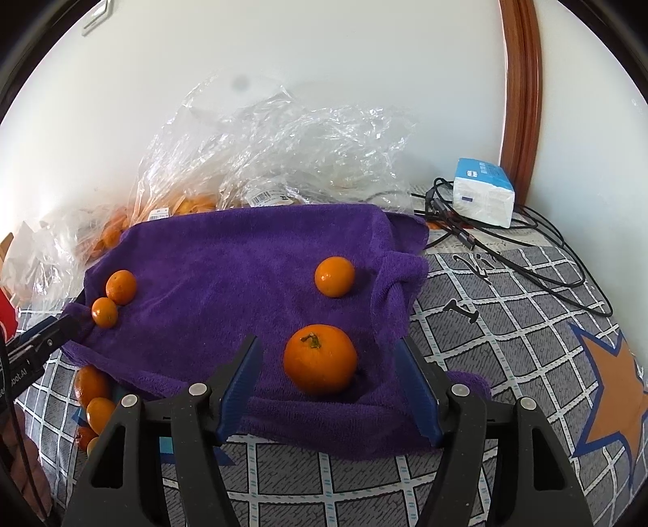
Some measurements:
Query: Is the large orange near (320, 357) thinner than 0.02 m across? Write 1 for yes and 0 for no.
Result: 0
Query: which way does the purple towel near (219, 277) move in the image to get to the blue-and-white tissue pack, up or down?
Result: up
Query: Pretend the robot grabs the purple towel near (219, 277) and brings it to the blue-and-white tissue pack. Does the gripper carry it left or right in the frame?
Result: right
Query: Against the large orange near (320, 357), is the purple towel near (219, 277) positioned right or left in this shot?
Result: left
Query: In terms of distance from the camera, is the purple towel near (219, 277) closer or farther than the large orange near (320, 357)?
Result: farther
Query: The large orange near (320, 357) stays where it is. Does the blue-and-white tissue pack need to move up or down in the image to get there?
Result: down
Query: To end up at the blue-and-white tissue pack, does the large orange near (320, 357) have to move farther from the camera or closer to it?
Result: farther
